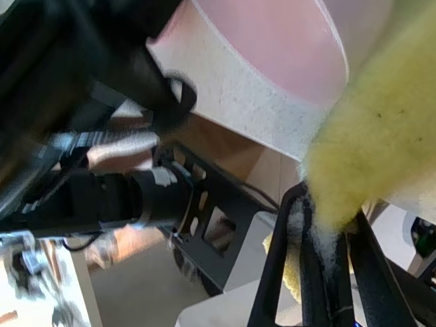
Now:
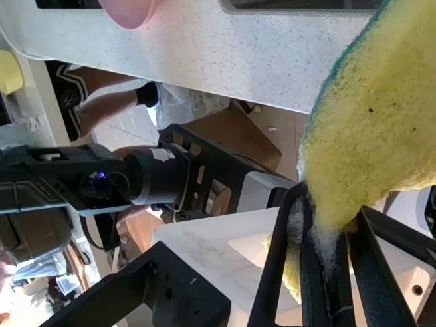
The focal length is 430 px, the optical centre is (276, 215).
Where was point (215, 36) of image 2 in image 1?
[241, 72]
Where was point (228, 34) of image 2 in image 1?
[257, 76]
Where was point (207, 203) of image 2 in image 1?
[206, 228]
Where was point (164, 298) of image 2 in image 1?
out of view
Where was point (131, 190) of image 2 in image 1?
[129, 212]
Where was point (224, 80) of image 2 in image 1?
[245, 119]
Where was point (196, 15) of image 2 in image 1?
[220, 45]
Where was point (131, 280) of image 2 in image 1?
out of view
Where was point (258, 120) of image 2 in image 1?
hidden
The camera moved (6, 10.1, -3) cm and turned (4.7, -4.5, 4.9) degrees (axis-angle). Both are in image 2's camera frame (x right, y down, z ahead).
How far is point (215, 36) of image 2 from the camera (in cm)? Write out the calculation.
In image 1: (241, 72)
Lens distortion: small
Without the rotation = (241, 72) rotated by (-4.7, 4.5, -4.9) degrees = (265, 113)
Disparity in y = 113 − 36 = 77 px
Pixels from centre = 113 − 215 = -102 px
Depth = (focal length × move down − pixels from centre × move ahead) ÷ disparity = (430 × 10.1 − (-102) × (-3)) ÷ 77 = (4343 − 306) ÷ 77 = 4037 ÷ 77 = 52.4 cm
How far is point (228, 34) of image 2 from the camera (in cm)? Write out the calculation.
In image 1: (257, 76)
Lens distortion: small
Without the rotation = (257, 76) rotated by (-4.7, 4.5, -4.9) degrees = (281, 115)
Disparity in y = 115 − 34 = 81 px
Pixels from centre = 115 − 215 = -100 px
Depth = (focal length × move down − pixels from centre × move ahead) ÷ disparity = (430 × 10.1 − (-100) × (-3)) ÷ 81 = (4343 − 300) ÷ 81 = 4043 ÷ 81 = 49.9 cm
